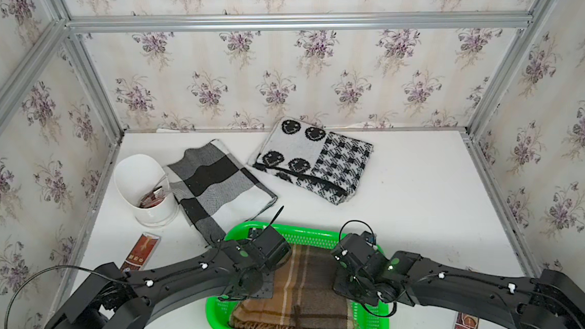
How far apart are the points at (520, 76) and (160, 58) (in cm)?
101.7
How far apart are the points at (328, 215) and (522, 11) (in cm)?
73.5
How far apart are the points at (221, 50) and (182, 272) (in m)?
0.711
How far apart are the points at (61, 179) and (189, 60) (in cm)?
46.7
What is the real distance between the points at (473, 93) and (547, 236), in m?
0.474
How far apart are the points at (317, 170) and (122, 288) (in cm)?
67.6
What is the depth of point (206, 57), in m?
1.066
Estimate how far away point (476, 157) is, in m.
1.197
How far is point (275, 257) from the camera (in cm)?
70.9
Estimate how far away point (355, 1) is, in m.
0.964
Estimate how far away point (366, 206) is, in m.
1.045
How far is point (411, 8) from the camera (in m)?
0.979
